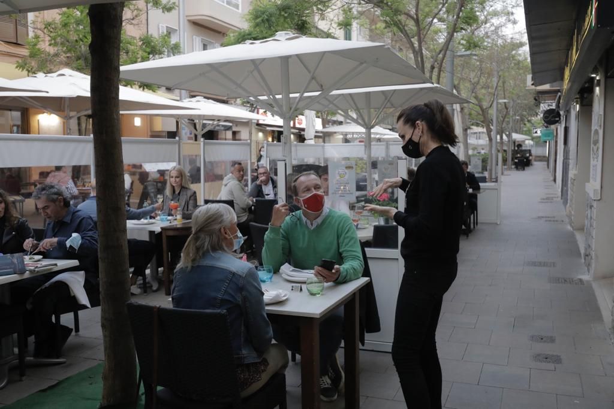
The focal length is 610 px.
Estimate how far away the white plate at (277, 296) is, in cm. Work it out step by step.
Edge pixels: (263, 296), (289, 296)
Actual size: about 15.5 cm
Size in the image = 289 - 263 = 26 px
Distance from the camera = focal length * actual size / size in the image = 610 * 15.5 / 26 = 363.7 cm
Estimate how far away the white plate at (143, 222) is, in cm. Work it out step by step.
Edge pixels: (129, 222), (157, 222)
Actual size: about 39.2 cm
Size in the image = 157 - 129 = 28 px
Distance from the camera = focal length * actual size / size in the image = 610 * 39.2 / 28 = 854.0 cm
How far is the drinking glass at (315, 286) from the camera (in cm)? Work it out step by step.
Edge pixels: (315, 275), (315, 296)
Actual size: about 13.0 cm
Size in the image = 296 - 275 = 21 px
Distance from the camera = focal length * actual size / size in the image = 610 * 13.0 / 21 = 377.6 cm
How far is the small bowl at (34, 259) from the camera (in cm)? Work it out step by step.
Edge pixels: (24, 258), (42, 258)
Actual size: about 16.5 cm
Size in the image = 42 - 24 = 18 px
Distance from the camera = focal length * actual size / size in the image = 610 * 16.5 / 18 = 559.2 cm
